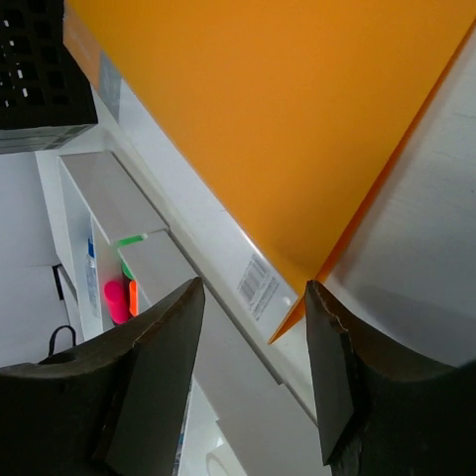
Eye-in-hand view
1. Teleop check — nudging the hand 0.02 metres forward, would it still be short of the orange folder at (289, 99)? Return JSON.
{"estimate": true}
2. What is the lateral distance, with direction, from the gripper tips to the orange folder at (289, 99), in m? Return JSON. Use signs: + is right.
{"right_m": 0.013}
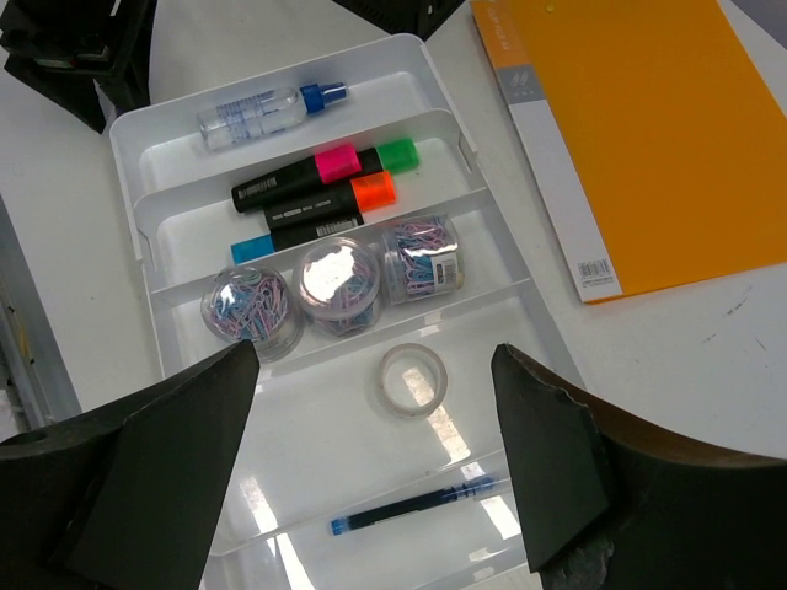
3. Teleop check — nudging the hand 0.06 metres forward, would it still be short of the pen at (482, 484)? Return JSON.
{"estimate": false}
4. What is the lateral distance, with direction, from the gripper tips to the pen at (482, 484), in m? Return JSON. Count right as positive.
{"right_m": 0.067}
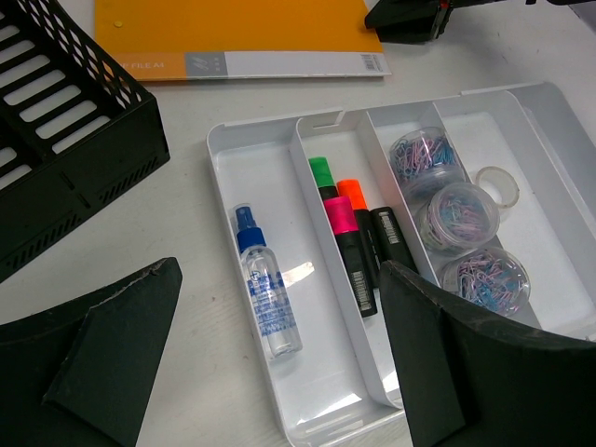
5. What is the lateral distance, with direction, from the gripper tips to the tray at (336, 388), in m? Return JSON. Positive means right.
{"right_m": 0.043}
